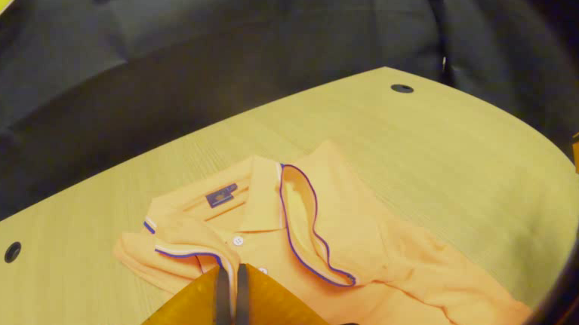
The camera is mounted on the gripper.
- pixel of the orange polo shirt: column 412, row 274
